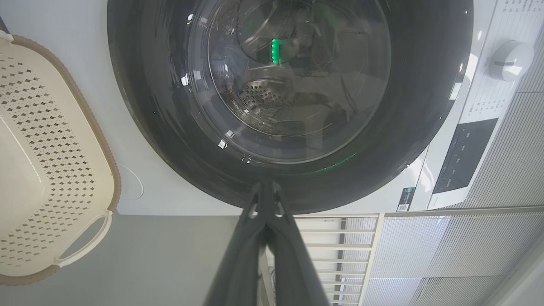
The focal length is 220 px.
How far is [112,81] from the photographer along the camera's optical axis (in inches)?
13.32

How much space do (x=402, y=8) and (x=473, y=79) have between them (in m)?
0.163

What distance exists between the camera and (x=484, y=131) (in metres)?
0.354

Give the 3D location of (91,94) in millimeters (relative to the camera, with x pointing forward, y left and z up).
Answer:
(353, 302, 98)

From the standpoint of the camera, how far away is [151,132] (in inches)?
12.96

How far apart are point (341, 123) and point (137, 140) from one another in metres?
0.361

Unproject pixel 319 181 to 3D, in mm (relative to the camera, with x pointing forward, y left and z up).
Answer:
(372, -80, -49)

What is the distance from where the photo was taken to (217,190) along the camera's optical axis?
1.260ft

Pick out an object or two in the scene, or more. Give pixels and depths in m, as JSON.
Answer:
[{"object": "door", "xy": [164, 139], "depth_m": 0.335}, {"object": "control knob", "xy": [510, 60], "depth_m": 0.276}]

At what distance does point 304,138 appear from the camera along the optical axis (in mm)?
367

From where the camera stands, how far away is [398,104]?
0.304 m

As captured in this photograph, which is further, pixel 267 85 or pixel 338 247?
pixel 338 247

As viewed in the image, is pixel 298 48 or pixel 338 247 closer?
pixel 298 48

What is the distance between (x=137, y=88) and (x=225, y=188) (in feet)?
0.661

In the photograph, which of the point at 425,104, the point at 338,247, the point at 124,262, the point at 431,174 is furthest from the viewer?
the point at 338,247

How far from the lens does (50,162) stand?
14.56 inches

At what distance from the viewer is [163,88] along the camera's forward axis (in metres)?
0.303

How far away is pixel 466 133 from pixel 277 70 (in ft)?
1.079
